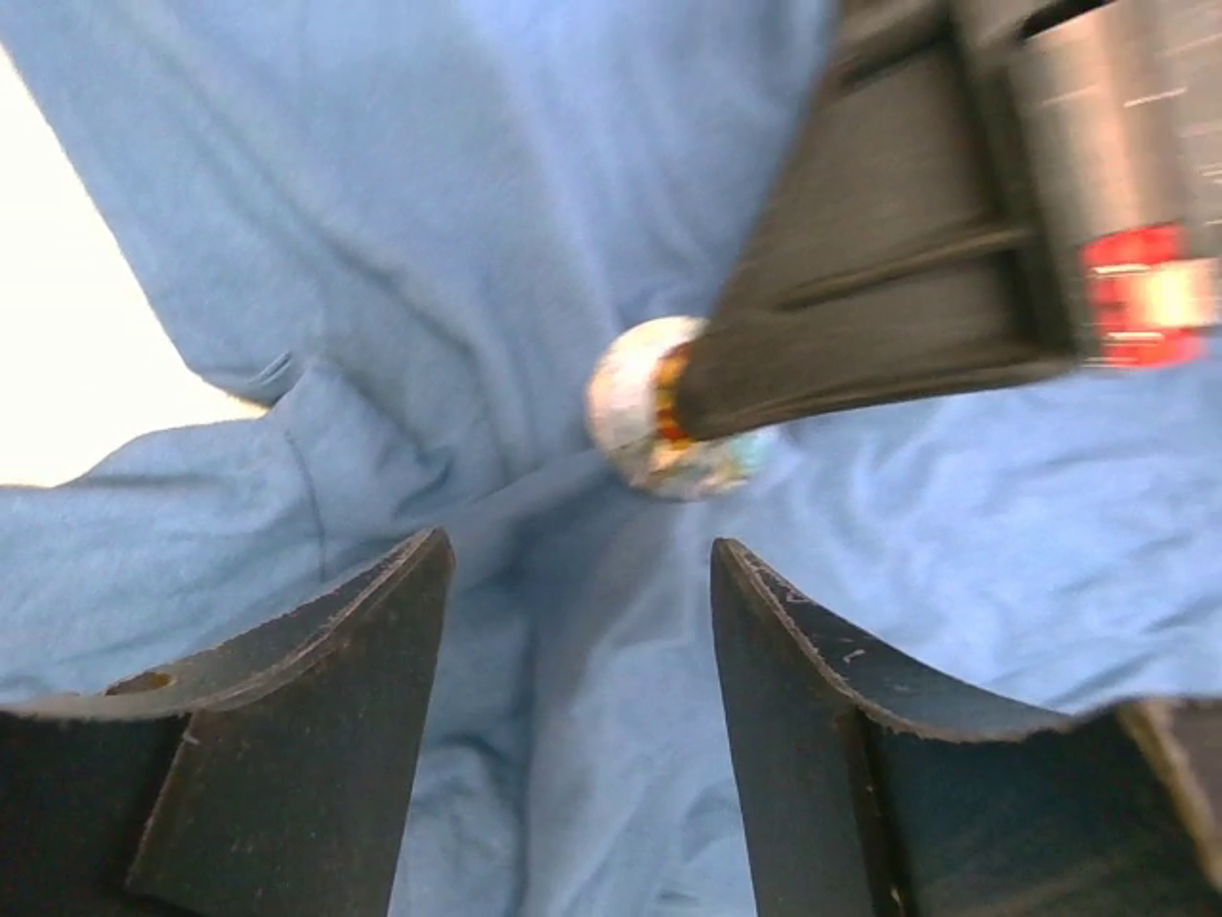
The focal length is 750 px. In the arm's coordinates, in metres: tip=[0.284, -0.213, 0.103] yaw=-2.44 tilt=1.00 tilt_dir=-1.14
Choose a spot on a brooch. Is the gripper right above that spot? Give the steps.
Brooch: at (659, 409)
Spot straight below the gripper: (491, 538)
Error right in the image ≈ 0.024 m
Error up in the image ≈ 0.031 m
Image right, in the arm's axes = (cos(yaw), sin(yaw)) = (cos(-2.44), sin(-2.44)) = (-0.764, -0.645)
Image up, in the arm's axes = (-sin(yaw), cos(yaw)) = (0.645, -0.764)
Move = error right × image right + error up × image up = 0.024 × (-0.764, -0.645) + 0.031 × (0.645, -0.764) = (0.002, -0.039) m
New position = tip + move = (0.284, -0.213) + (0.002, -0.039) = (0.286, -0.252) m
Length of the move = √(0.002² + (-0.039)²) = 0.039 m
Lined up (within 0.02 m)? 0.039 ≥ 0.02, so no
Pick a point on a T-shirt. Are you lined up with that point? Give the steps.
T-shirt: at (442, 213)
Spot straight below the gripper: (491, 538)
Error right in the image ≈ -0.016 m
Error up in the image ≈ 0.096 m
Image right, in the arm's axes = (cos(yaw), sin(yaw)) = (cos(-2.44), sin(-2.44)) = (-0.764, -0.645)
Image up, in the arm's axes = (-sin(yaw), cos(yaw)) = (0.645, -0.764)
Move = error right × image right + error up × image up = -0.016 × (-0.764, -0.645) + 0.096 × (0.645, -0.764) = (0.074, -0.063) m
New position = tip + move = (0.284, -0.213) + (0.074, -0.063) = (0.358, -0.276) m
Length of the move = √(0.074² + (-0.063)²) = 0.097 m
Lined up (within 0.02 m)? 0.097 ≥ 0.02, so no
